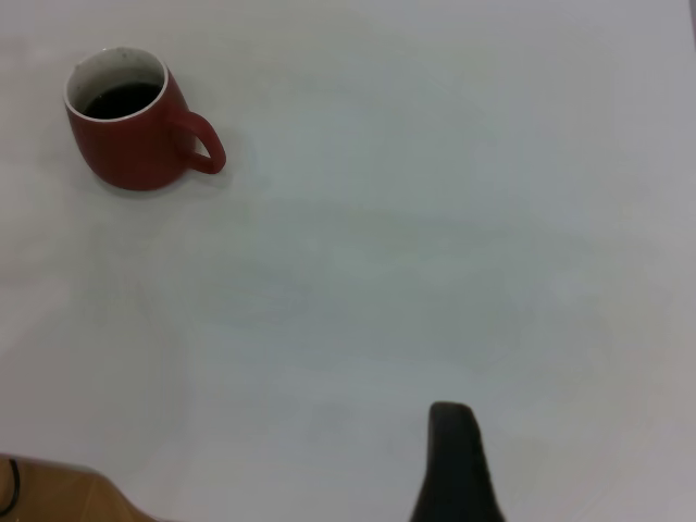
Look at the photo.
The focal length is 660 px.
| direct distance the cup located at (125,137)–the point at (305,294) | 18.1 cm |
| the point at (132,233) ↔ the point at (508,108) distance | 35.5 cm |
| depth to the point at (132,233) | 54.5 cm |
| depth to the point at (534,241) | 54.4 cm |
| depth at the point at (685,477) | 45.3 cm |
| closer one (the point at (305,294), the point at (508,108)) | the point at (305,294) |
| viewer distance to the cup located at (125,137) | 50.4 cm |
